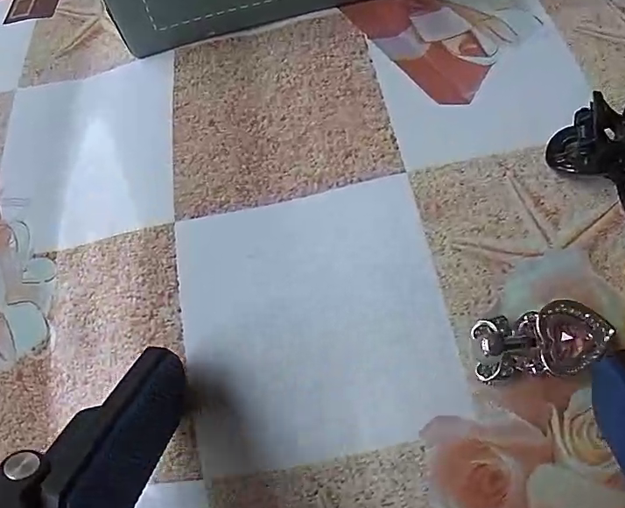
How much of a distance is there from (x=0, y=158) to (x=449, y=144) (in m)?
0.144

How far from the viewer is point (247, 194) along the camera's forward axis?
0.144 metres

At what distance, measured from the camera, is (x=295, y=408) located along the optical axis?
0.119 m

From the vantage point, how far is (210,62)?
0.165m

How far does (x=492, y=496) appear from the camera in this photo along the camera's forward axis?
10.5 cm

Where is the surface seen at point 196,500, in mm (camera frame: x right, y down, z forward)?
(-28, 56, 113)

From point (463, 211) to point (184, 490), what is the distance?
9.6 cm

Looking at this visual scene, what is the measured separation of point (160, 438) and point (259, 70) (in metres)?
0.112

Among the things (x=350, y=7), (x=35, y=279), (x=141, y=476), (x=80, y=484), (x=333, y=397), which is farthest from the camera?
(x=350, y=7)

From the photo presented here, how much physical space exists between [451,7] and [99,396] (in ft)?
0.521

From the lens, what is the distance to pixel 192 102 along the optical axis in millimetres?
159

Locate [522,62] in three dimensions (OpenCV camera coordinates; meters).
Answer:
(0.064, -0.059, 0.150)

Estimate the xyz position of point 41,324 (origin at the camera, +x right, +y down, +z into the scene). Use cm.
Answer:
(-7.5, 2.0, 13.5)

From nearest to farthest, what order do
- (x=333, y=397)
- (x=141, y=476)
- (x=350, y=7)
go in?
(x=141, y=476) < (x=333, y=397) < (x=350, y=7)

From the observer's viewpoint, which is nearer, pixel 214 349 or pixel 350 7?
pixel 214 349

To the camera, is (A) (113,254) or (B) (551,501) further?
(A) (113,254)

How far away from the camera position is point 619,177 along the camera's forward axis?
0.402 feet

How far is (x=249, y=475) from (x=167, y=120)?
103mm

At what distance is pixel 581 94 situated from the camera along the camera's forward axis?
143mm

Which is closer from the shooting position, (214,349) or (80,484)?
(80,484)

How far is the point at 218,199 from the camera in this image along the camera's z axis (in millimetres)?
144

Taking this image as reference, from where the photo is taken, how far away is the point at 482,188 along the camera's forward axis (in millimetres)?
135

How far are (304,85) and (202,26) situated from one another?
4.2 centimetres
